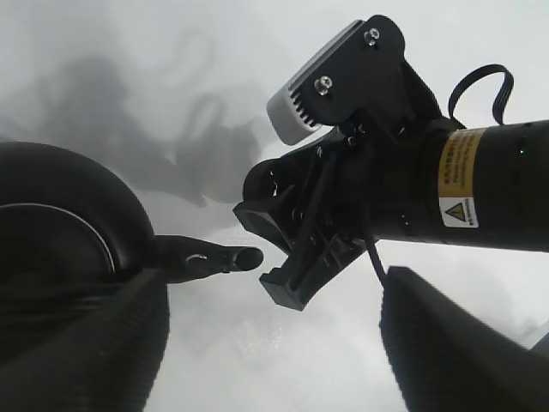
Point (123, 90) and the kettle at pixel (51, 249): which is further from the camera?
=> Point (123, 90), it's more distant.
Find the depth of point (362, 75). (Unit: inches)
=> Somewhere near 7.3 inches.
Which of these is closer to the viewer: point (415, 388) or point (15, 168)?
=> Point (415, 388) is in front.
